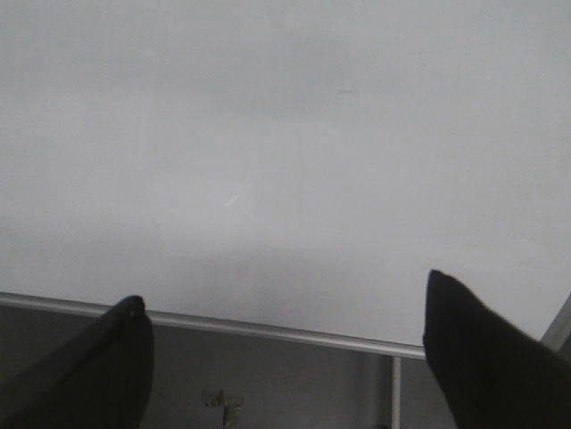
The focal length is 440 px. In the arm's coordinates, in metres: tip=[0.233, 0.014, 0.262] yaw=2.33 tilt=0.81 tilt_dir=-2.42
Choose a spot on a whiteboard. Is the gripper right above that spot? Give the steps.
Whiteboard: at (270, 163)
Spot straight below the gripper: (274, 410)
Offset right in the image ~ -0.007 m
Offset up in the image ~ 0.150 m
Image right, in the arm's axes = (cos(yaw), sin(yaw)) = (cos(2.33), sin(2.33)) = (-0.688, 0.725)
Image up, in the arm's axes = (-sin(yaw), cos(yaw)) = (-0.725, -0.688)
Move = offset right * image right + offset up * image up = -0.007 * (-0.688, 0.725) + 0.150 * (-0.725, -0.688) = (-0.104, -0.108) m
Target = tip + move = (0.233, 0.014) + (-0.104, -0.108) = (0.129, -0.094) m
Distance to move = sqrt((-0.104)**2 + (-0.108)**2) = 0.150 m
Lined up (within 0.02 m)? 0.150 >= 0.02, so no
